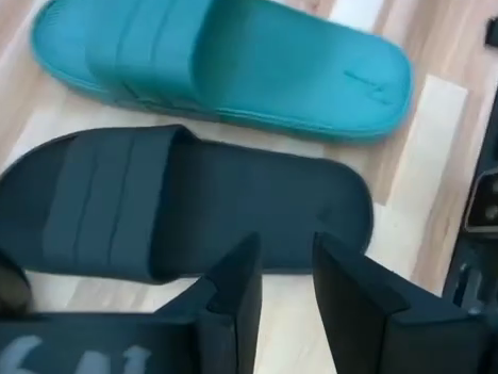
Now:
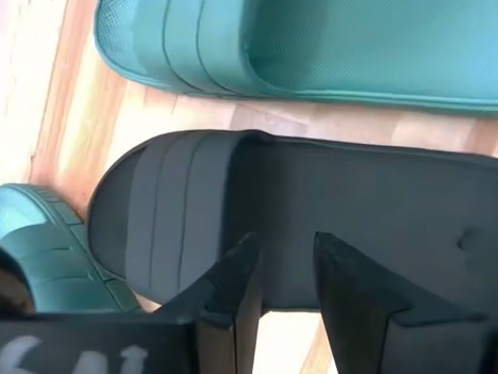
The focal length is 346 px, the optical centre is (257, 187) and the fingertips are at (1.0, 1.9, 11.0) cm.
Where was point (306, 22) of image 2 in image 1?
[224, 64]
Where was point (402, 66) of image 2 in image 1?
[280, 100]
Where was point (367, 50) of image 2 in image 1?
[261, 87]
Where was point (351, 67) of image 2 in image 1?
[248, 97]
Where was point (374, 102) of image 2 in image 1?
[264, 121]
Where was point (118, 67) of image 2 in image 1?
[54, 68]
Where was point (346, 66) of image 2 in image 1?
[244, 95]
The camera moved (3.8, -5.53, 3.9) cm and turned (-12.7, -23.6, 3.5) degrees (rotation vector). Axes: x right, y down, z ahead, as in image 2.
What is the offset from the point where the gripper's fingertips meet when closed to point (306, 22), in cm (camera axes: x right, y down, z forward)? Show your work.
In image 1: (224, 64)
Lens distortion: small
With the camera's turn undone = (224, 64) rotated by (12.7, 23.6, -3.5) degrees = (364, -43)
Parallax in y = -43 - 22 = -65 px
Pixels from centre = -43 - 187 = -230 px
Depth = (focal length * move down - pixels from centre * move ahead) / parallax = (346 * (-5.53) - (-230) * 3.9) / (-65) = (-1913.38 - (-897)) / (-65) = -1016.38 / (-65) = 15.6 cm
Right of the camera = (x - centre x) * depth / focal length = (306 - 257) * 15.6 / 346 = 2.2 cm
Down from the camera = (y - centre y) * depth / focal length = (22 - 187) * 15.6 / 346 = -7.4 cm
Offset = (right, down, depth) - fingertips = (2.2, -7.4, 15.6) - (1.0, 1.9, 11.0) = (1.2, -9.3, 4.6) cm
Between the fingers? no
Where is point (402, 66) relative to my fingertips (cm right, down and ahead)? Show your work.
In image 1: (280, 100)
Lens distortion: small
With the camera's turn undone = (280, 100) rotated by (12.7, 23.6, -3.5) degrees = (437, -13)
Parallax in y = -13 - 66 = -79 px
Pixels from centre = -13 - 187 = -200 px
Depth = (focal length * move down - pixels from centre * move ahead) / parallax = (346 * (-5.53) - (-200) * 3.9) / (-79) = (-1913.38 - (-780)) / (-79) = -1133.38 / (-79) = 14.3 cm
Right of the camera = (x - centre x) * depth / focal length = (402 - 257) * 14.3 / 346 = 6.0 cm
Down from the camera = (y - centre y) * depth / focal length = (66 - 187) * 14.3 / 346 = -5.0 cm
Offset = (right, down, depth) - fingertips = (6.0, -5.0, 14.3) - (1.0, 1.9, 11.0) = (5.0, -6.9, 3.3) cm
Between the fingers? no
